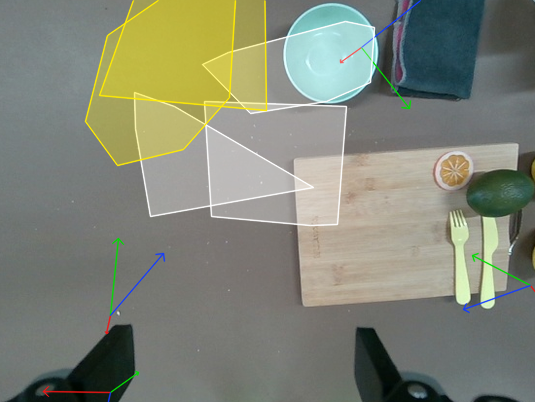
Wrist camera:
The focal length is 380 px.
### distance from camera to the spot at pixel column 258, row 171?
That's 0.561 metres.

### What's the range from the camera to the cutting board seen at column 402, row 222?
It's about 0.564 metres away.

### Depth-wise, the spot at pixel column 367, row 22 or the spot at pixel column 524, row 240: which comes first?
That's the spot at pixel column 367, row 22.

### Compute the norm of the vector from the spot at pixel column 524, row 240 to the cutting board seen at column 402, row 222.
Approximately 0.204 metres.

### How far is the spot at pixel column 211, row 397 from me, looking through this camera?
Around 0.658 metres.

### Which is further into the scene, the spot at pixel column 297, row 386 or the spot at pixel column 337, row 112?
The spot at pixel column 297, row 386, by depth.

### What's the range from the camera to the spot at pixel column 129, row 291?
Around 0.610 metres.

